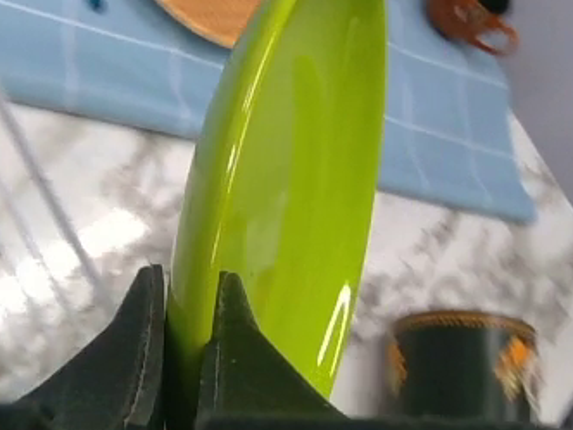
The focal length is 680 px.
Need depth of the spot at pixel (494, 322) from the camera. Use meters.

Looks like 0.471 meters.

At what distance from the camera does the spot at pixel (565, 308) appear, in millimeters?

The depth is 703 millimeters.

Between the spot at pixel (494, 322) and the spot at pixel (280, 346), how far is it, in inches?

Around 11.9 inches, point to point.

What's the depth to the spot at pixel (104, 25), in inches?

It's about 18.7 inches away.

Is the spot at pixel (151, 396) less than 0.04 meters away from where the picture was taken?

No

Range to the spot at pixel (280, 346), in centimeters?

Around 20.6 centimeters.

